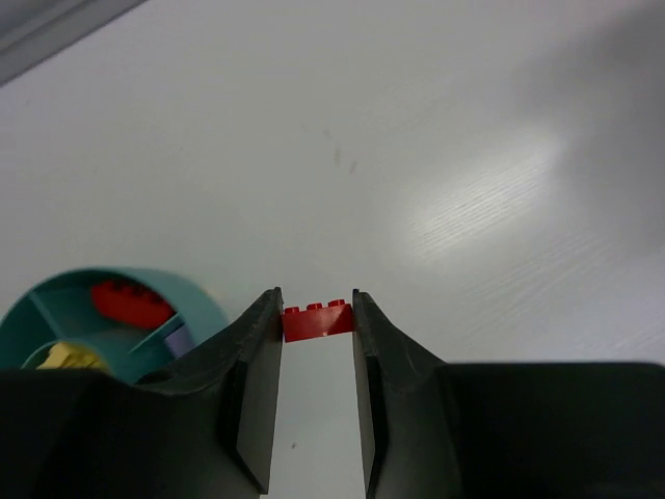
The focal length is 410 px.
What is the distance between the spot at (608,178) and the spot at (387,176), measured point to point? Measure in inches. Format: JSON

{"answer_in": 7.3}

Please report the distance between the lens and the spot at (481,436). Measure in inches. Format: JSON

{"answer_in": 1.2}

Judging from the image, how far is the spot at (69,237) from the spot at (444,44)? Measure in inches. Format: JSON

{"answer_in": 14.7}

